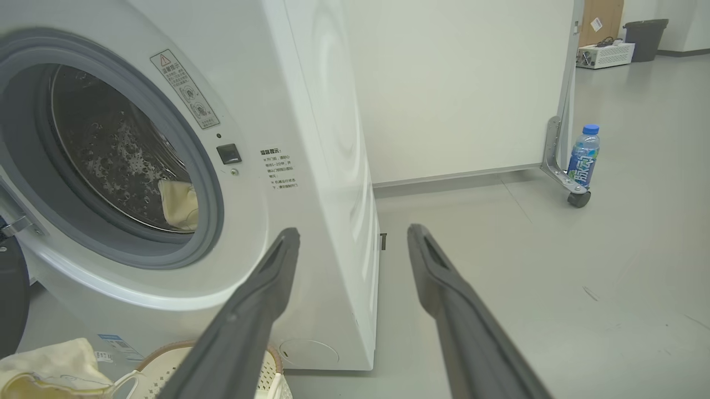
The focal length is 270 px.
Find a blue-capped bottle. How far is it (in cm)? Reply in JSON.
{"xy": [582, 154], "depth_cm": 81.7}
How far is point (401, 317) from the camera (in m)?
0.620
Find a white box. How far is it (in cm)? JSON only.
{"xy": [604, 54], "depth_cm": 174.5}
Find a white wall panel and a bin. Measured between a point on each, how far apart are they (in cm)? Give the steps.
White wall panel: pixel (560, 111), depth ≈ 82.5 cm
Bin: pixel (644, 36), depth ≈ 168.0 cm
Offset across the image ≈ 151.2 cm
Depth offset = 168.0 − 82.5 = 85.5 cm
Straight-line distance = √(offset across the image² + depth offset²) = √(151.2² + 85.5²) = 173.7 cm
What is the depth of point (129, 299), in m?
0.455
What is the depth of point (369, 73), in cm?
78.0
